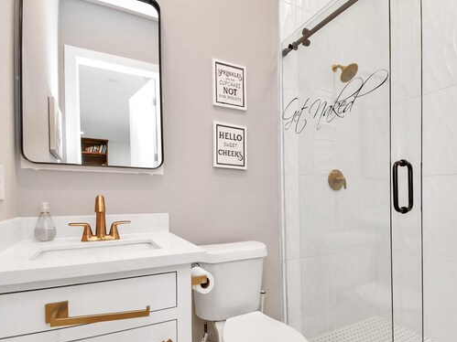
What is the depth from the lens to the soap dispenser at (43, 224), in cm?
108.2
